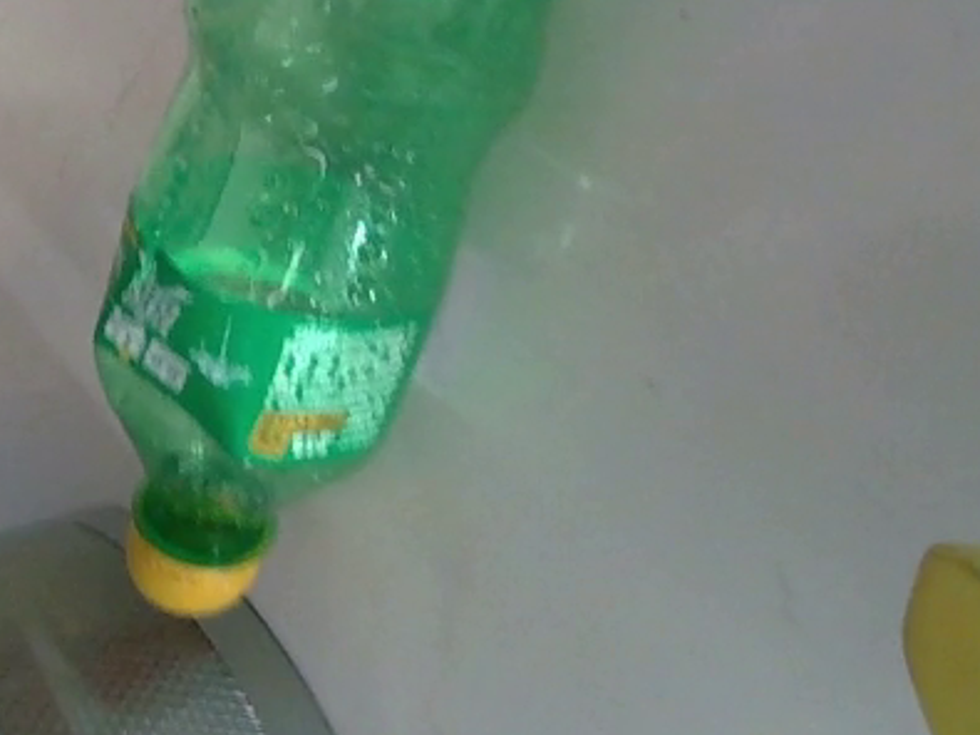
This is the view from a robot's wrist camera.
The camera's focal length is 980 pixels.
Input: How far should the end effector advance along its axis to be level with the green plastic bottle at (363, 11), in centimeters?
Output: About 7 cm
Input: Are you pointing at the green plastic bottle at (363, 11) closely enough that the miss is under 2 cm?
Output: No
